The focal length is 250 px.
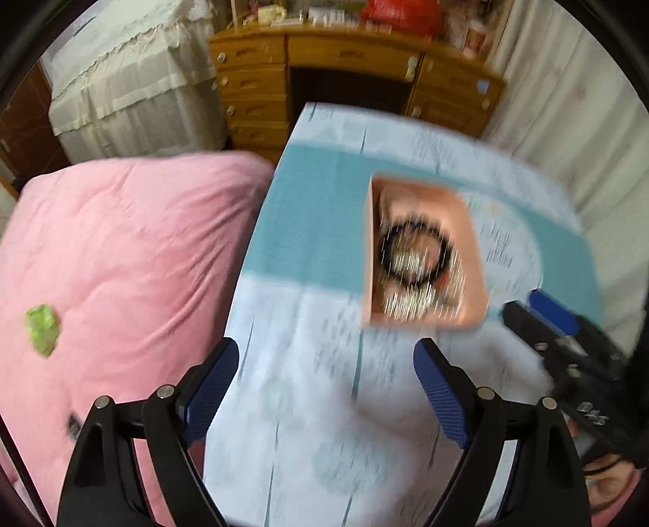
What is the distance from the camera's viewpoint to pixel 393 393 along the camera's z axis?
228 mm

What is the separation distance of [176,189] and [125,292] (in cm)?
25.6

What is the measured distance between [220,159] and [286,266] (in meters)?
0.408

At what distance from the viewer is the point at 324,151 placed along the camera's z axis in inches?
13.90

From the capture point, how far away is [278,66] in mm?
717

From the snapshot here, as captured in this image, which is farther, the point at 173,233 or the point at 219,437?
the point at 173,233

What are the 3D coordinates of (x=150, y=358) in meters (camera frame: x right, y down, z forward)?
(-0.307, 0.148, 0.349)

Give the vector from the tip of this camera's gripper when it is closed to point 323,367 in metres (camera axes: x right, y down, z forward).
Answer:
(0.000, 0.057, 0.107)

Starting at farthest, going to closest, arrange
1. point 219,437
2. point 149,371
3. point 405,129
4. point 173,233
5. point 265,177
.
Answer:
point 265,177, point 173,233, point 405,129, point 149,371, point 219,437

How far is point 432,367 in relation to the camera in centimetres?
9.0

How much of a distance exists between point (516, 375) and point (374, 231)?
0.865 feet

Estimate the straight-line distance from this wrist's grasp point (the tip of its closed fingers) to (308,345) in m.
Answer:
0.122

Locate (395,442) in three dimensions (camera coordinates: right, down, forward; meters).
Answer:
(0.074, 0.173, 0.207)

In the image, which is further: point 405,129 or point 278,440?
point 405,129

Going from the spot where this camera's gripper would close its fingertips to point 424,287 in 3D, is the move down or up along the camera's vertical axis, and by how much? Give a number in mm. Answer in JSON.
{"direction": "up", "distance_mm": 22}

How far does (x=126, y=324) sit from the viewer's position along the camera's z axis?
0.362 meters

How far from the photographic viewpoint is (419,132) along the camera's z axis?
38.8 centimetres

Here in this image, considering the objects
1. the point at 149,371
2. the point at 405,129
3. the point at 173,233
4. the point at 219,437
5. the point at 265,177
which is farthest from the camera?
the point at 265,177

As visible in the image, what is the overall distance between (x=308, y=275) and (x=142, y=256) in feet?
1.256

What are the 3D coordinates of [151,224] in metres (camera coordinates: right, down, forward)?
(-0.372, -0.110, 0.440)

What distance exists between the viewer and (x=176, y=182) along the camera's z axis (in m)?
0.484

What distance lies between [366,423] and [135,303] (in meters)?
0.446

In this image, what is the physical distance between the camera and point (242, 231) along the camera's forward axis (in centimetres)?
50.7

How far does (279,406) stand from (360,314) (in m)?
0.127

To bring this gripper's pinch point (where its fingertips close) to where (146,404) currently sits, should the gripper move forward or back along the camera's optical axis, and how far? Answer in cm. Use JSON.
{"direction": "back", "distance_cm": 7.1}

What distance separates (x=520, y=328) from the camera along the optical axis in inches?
4.58

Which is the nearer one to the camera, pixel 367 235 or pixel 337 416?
pixel 337 416
